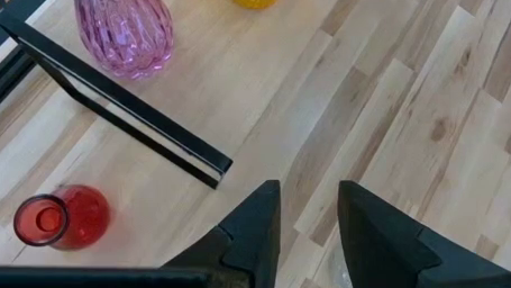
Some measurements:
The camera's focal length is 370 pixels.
How far must the jaws travel forward to reach the level of the ribbed pink vase at [122, 11] in millimetres?
150 millimetres
How far must the jaws travel forward to reach the level of the red vase at [62, 218] in millimetres?
170 millimetres
How much left-right adjustment before the fingers are lined up with the red vase at [62, 218] in millimetres?
Left 199 millimetres
What's the left-right and up-down distance between where the gripper is pointing and the ribbed pink vase at [122, 11] in millimetres?
Left 113 millimetres and up 50 millimetres
Tell me the up/down offset of the red vase at [62, 218] relative to the end effector's line of sight in the wrist image. Use millimetres.
Down 119 millimetres
